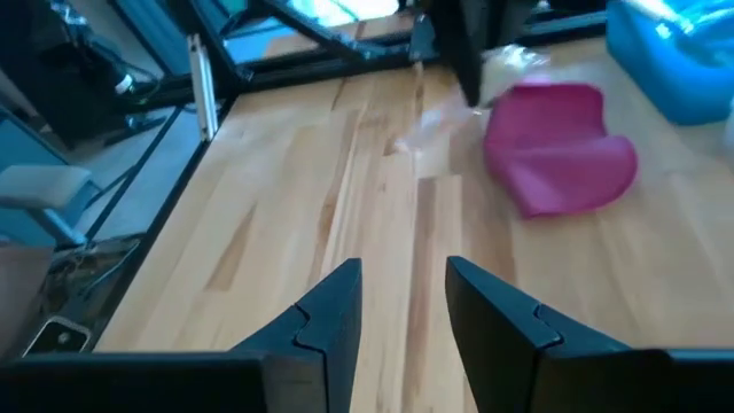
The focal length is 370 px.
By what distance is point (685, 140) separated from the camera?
341mm

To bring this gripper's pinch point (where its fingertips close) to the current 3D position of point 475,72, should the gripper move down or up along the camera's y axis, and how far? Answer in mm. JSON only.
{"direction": "up", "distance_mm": 95}

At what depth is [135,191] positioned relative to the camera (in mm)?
1958

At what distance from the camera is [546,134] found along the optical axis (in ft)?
1.213

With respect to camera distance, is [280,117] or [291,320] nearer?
[291,320]

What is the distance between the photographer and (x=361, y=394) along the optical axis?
27.5 centimetres

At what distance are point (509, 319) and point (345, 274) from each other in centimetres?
3.9

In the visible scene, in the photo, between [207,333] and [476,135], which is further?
[476,135]

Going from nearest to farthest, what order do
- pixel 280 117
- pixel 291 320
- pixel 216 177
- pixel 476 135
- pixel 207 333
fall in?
pixel 291 320, pixel 207 333, pixel 476 135, pixel 216 177, pixel 280 117

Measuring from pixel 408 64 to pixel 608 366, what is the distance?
0.539 metres

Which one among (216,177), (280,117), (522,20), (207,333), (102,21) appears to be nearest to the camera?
(522,20)

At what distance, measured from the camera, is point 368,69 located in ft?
1.802

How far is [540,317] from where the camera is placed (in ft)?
0.226

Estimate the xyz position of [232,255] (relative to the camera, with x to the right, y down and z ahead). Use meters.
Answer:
(-0.152, 0.052, 0.395)

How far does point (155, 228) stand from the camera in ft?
1.487

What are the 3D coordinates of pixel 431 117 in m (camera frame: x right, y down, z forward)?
(0.069, -0.108, 0.455)

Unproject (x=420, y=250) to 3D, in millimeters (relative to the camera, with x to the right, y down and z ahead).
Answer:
(41, 41, 341)

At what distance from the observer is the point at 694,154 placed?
33.0cm

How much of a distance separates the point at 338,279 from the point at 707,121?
1.376 feet

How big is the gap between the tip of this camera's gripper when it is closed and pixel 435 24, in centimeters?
18.5

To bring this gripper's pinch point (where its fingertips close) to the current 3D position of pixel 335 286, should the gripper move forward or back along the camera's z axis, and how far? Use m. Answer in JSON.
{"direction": "back", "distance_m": 0.026}

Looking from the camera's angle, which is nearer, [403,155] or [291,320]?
[291,320]

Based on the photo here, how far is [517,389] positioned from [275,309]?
0.305 meters

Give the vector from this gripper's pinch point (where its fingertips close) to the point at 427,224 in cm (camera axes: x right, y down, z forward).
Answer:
(3.9, -0.1, 24.8)

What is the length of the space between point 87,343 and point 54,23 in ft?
1.648

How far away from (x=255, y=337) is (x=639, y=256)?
31.8 centimetres

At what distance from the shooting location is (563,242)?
1.017 feet
